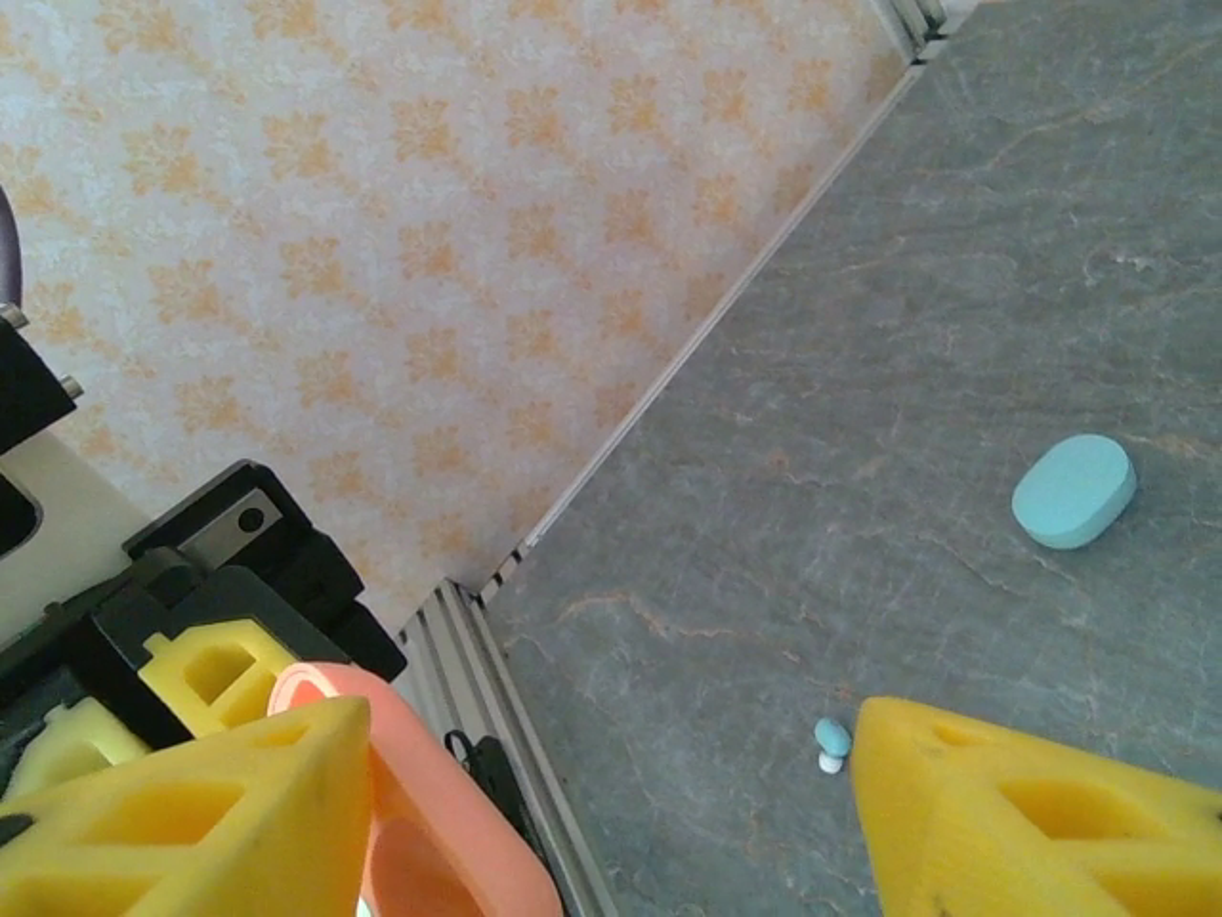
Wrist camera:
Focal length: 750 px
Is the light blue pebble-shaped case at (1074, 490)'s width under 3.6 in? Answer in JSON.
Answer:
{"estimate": true}
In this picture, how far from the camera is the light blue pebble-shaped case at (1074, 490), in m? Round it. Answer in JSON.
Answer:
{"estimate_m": 0.36}
